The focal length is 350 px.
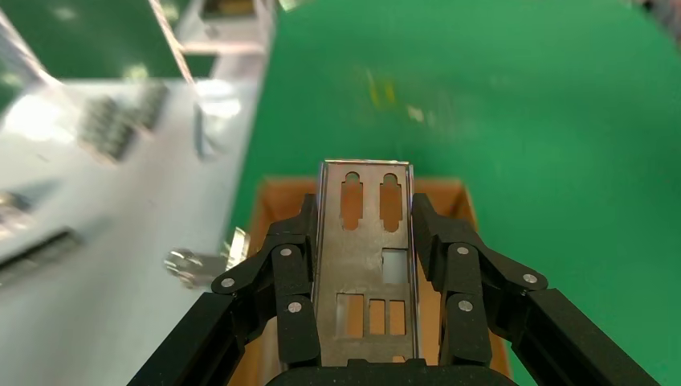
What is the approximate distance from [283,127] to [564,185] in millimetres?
323

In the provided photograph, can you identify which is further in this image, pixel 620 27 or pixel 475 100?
pixel 620 27

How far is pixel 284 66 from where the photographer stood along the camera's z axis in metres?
0.500

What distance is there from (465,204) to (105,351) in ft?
1.343

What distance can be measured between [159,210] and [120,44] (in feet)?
6.508

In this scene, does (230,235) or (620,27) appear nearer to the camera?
(230,235)

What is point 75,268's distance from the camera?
441 millimetres

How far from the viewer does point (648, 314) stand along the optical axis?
0.958 ft

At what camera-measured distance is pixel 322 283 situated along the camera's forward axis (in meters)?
0.148

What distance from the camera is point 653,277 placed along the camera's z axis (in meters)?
0.311

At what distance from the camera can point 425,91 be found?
46.5 cm

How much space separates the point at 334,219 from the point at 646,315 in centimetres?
30.3

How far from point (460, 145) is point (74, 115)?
650mm

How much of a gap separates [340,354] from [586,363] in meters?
0.081

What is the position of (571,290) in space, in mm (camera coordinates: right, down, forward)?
(202, 82, 304)

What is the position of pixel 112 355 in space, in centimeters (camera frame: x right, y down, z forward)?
(-25.1, 17.3, 37.9)

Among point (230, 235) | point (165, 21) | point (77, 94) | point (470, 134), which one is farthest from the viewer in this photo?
point (165, 21)

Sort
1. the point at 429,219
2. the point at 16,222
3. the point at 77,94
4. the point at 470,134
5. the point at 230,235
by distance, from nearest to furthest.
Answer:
the point at 429,219 < the point at 230,235 < the point at 470,134 < the point at 16,222 < the point at 77,94

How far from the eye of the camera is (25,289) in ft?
1.395

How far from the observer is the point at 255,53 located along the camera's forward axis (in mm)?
1599

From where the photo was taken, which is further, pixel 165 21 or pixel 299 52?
pixel 165 21

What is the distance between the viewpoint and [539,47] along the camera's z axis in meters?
0.528

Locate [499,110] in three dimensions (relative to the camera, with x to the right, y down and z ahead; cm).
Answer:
(20.2, -11.1, 44.4)
